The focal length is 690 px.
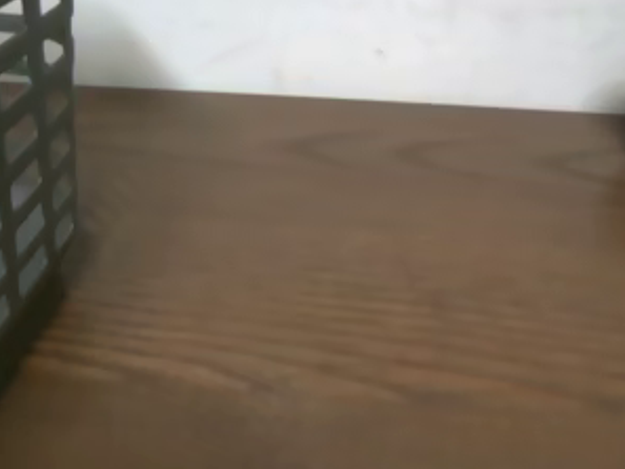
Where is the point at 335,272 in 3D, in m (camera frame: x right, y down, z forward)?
(0.013, 0.022, 0.401)

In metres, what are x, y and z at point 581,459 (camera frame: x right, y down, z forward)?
(0.116, 0.097, 0.299)

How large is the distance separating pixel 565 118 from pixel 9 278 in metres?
0.467

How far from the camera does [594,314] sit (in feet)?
1.240

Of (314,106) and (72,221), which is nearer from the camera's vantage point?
(72,221)

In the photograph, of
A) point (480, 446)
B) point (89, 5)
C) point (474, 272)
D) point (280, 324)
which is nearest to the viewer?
point (480, 446)

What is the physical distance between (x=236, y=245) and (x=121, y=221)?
78 millimetres

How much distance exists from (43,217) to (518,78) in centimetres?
42.0

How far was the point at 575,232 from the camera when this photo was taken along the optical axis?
0.442m

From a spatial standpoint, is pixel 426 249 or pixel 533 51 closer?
pixel 426 249

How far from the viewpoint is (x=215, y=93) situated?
603 millimetres

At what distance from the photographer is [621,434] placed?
312 millimetres

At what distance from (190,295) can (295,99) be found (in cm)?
26.9

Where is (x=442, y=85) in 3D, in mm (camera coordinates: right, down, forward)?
(113, -130, 590)

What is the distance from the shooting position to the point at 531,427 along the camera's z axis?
0.313 meters

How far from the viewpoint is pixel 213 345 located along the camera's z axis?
34.8cm

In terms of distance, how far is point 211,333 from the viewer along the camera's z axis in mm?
355

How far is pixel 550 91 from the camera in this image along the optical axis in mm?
590

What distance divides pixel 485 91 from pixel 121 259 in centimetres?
35.3

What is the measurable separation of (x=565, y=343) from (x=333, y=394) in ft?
0.417

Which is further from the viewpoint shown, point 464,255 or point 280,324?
point 464,255

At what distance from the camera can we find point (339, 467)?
0.954 feet

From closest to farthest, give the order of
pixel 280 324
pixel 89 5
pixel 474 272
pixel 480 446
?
1. pixel 480 446
2. pixel 280 324
3. pixel 474 272
4. pixel 89 5
